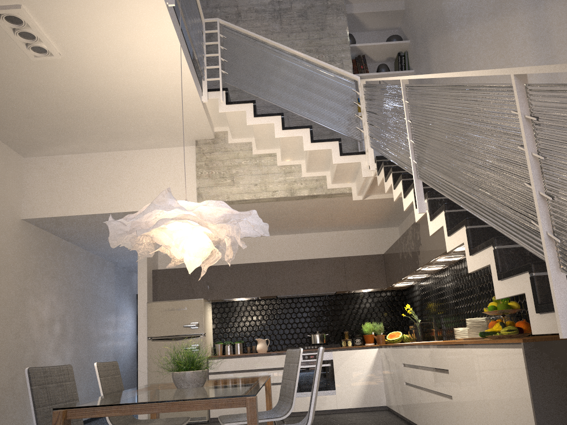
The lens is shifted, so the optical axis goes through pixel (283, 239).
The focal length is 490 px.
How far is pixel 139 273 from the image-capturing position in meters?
7.23

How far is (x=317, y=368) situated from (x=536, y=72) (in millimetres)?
1765

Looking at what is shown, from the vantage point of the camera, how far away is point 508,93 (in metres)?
1.93

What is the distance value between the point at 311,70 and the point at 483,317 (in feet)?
10.2

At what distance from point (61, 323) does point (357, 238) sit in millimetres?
4645

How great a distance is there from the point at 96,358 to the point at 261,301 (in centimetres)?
299

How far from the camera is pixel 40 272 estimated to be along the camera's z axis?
6524mm

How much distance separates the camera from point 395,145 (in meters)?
3.83

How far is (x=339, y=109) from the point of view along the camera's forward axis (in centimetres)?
523

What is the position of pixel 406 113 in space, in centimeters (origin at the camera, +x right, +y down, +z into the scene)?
(85, -88, 341)

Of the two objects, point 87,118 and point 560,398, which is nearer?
point 560,398

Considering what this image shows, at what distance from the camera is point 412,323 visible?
24.4 feet

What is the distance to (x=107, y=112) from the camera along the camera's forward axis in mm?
5304

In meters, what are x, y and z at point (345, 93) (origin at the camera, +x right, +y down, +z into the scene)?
(0.66, -1.56, 5.26)

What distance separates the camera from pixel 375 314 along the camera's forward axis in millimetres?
7662

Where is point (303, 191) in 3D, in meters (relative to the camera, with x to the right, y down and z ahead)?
(0.24, -0.58, 5.97)

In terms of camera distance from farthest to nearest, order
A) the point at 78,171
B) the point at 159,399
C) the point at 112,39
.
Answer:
the point at 78,171 > the point at 112,39 > the point at 159,399

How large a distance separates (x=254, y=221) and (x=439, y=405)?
2369 millimetres

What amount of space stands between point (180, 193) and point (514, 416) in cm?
455

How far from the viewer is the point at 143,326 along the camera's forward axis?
23.2ft

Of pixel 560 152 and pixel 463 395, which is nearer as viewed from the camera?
pixel 560 152

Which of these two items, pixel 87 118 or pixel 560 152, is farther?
pixel 87 118

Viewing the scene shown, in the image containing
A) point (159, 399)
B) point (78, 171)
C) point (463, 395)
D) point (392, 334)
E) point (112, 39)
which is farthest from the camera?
point (392, 334)
